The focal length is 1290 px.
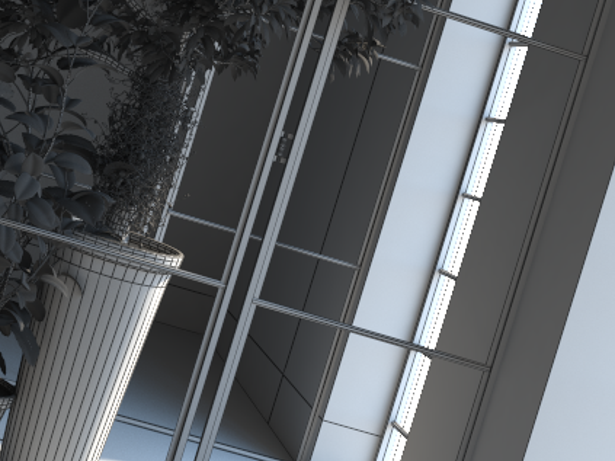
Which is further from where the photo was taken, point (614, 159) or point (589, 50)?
point (589, 50)

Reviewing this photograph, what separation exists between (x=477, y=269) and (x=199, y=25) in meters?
1.43

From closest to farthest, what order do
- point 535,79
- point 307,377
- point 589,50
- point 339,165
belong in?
point 589,50 < point 535,79 < point 307,377 < point 339,165

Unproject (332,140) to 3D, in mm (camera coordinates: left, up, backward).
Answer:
(-157, 585, -8416)

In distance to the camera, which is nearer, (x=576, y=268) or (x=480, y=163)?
(x=576, y=268)

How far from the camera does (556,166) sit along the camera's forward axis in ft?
15.2

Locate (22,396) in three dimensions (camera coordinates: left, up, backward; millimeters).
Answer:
(1145, -670, -5173)

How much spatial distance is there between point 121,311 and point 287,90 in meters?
1.26

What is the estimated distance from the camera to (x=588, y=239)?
4.31 metres

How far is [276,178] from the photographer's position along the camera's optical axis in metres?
9.61

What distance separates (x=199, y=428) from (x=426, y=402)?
7.85ft

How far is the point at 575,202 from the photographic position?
4.46 metres

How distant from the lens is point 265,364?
27.8ft

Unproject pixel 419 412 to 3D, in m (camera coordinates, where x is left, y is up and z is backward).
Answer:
(-0.43, -0.71, -5.25)

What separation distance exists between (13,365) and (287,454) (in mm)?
1615

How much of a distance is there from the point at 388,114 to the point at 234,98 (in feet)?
10.0

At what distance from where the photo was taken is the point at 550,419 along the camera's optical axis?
4334 mm

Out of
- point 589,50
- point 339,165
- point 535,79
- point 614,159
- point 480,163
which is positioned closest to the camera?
point 614,159

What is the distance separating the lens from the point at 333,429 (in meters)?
7.06

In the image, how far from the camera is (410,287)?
7.05 metres

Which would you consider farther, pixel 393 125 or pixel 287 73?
pixel 393 125

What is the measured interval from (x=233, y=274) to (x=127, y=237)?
970 mm

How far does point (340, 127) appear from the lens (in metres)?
8.30
